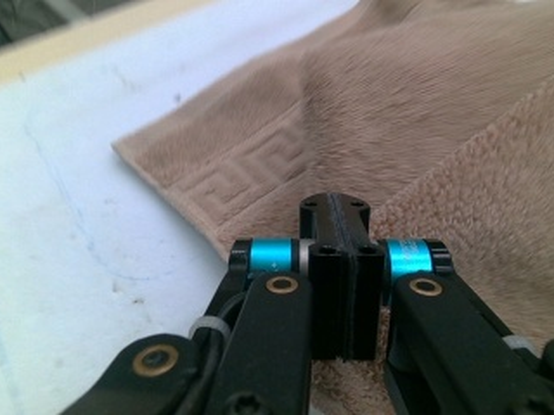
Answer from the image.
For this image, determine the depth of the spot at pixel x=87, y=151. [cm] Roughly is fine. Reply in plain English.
24 cm or so.

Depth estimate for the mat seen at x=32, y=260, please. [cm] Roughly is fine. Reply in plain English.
Around 20 cm.

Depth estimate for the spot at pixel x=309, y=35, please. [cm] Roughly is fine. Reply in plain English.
It's roughly 30 cm from the lens.

